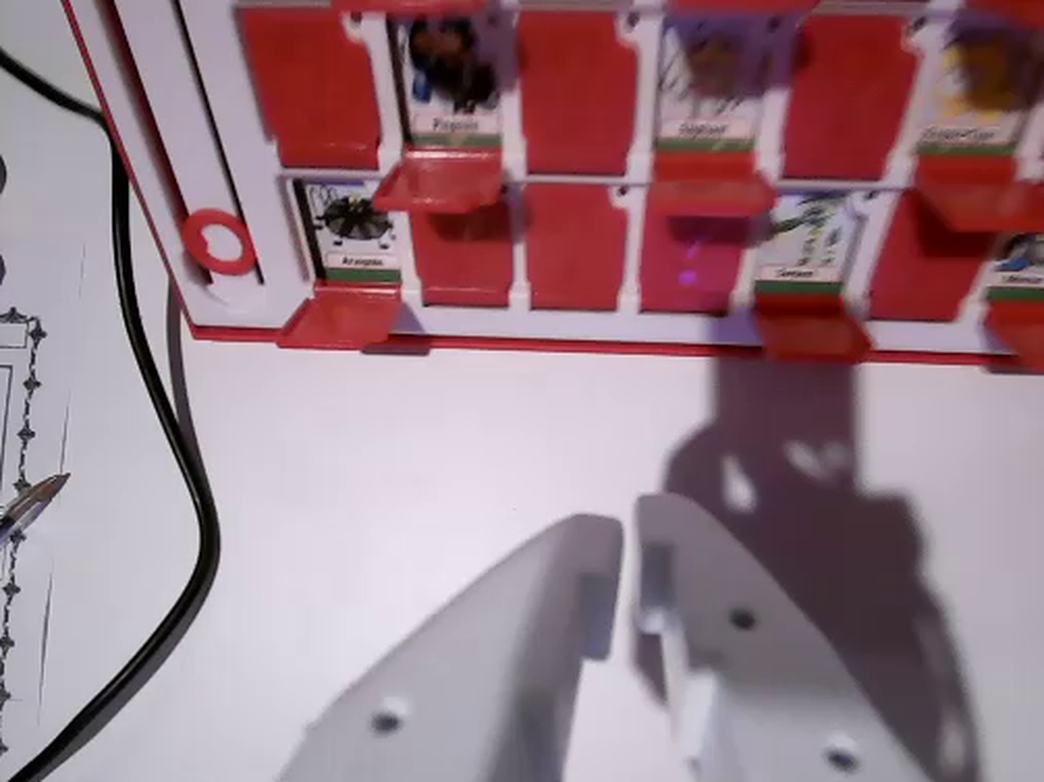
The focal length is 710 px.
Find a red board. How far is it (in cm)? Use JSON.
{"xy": [567, 121], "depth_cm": 17.7}
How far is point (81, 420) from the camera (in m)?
0.234
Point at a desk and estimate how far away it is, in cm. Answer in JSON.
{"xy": [401, 453], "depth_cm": 22.7}
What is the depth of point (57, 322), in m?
0.238
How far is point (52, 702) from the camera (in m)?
0.226
